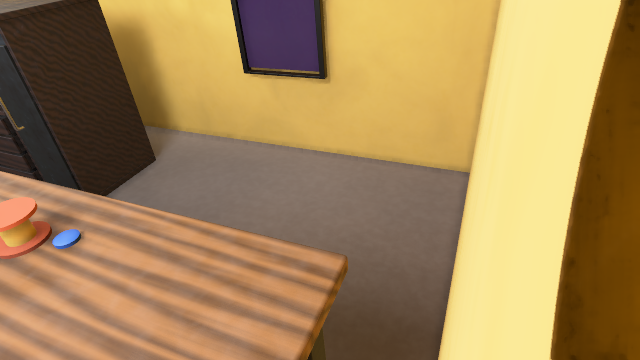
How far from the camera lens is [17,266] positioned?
70.4 cm

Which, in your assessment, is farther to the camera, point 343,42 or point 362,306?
point 343,42

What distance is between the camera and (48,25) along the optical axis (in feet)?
6.109

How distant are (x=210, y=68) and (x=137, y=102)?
852 mm

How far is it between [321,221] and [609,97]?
1.794 metres

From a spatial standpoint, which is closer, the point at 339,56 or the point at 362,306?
the point at 362,306

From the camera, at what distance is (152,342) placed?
55.2 cm

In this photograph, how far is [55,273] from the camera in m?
0.682

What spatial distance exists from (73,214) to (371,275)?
3.848 feet

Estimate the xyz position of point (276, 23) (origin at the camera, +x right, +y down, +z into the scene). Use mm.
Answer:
(-244, -879, 2156)

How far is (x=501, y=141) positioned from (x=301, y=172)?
2318mm

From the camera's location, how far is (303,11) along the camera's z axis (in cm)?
205.8

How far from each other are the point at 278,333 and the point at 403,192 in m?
1.675

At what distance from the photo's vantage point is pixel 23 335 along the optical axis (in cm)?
57.8

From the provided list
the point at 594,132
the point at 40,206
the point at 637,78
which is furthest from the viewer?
the point at 40,206

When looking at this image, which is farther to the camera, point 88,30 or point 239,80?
point 239,80

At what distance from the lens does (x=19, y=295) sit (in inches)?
25.39

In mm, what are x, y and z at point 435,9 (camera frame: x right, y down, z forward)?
(556, -821, 1848)

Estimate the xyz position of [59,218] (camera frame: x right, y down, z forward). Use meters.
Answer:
(-0.555, 0.082, 0.817)

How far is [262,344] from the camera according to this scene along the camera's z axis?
0.537m

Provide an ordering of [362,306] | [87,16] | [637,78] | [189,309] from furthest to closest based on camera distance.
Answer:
[87,16], [362,306], [189,309], [637,78]

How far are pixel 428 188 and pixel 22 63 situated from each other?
2109 mm

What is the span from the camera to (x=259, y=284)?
0.627m
